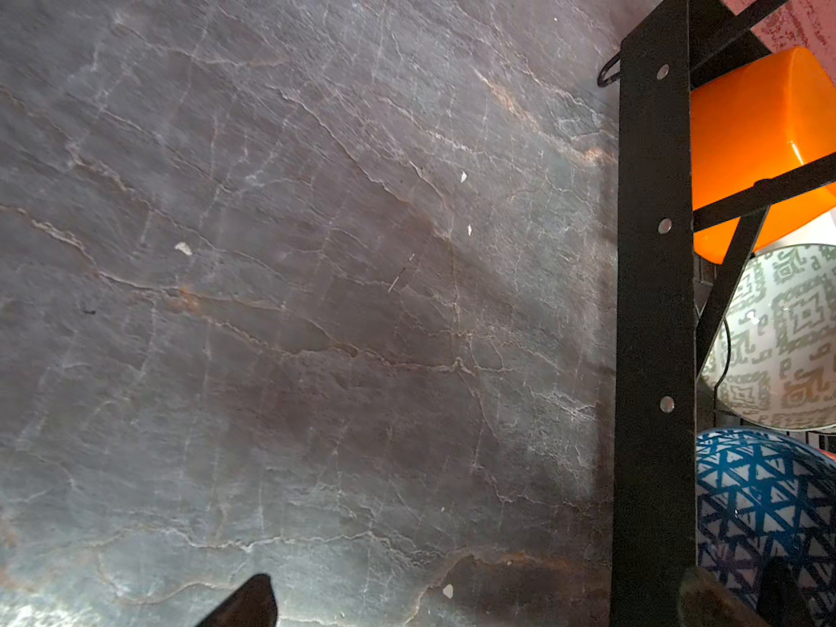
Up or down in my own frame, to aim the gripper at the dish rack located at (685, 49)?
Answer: up
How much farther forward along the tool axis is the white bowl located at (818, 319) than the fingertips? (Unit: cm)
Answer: approximately 21.4 cm
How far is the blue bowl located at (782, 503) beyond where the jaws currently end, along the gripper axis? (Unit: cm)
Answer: approximately 10.0 cm
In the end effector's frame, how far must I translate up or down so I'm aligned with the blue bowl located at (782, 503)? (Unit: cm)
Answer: down by 7.4 cm
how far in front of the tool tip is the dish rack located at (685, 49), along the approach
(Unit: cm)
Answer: approximately 22.7 cm
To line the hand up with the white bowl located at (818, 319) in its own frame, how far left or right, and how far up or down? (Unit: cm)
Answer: right by 25.3 cm; down by 2.0 cm
